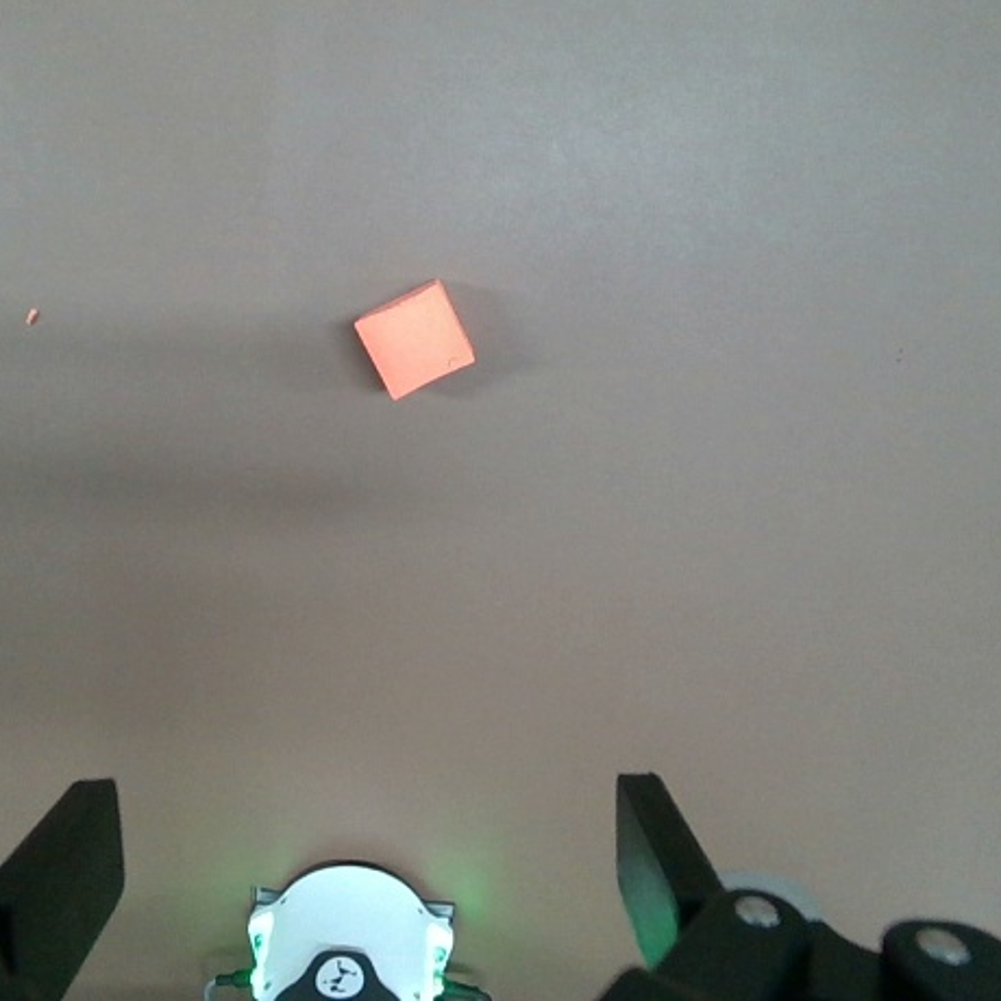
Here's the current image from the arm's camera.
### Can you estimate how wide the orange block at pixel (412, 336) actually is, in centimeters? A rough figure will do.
around 7 cm

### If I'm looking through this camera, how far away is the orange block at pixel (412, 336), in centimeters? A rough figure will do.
around 59 cm

